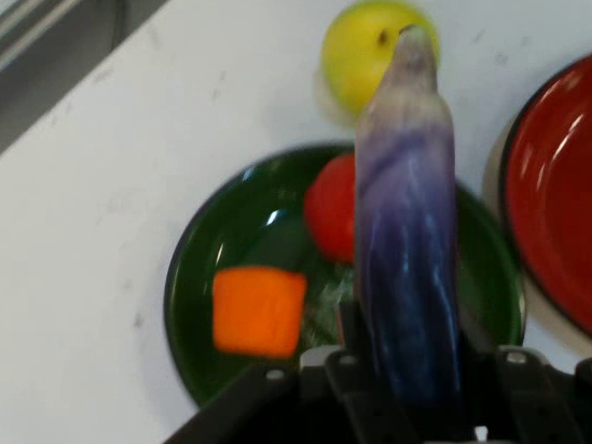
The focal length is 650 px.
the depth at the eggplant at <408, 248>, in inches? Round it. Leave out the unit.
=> 6
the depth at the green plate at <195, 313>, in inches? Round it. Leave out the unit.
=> 17
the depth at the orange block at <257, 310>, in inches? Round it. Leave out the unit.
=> 15
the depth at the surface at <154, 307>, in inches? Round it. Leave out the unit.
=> 18
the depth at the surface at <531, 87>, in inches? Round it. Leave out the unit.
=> 19
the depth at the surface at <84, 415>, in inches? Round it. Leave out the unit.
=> 17
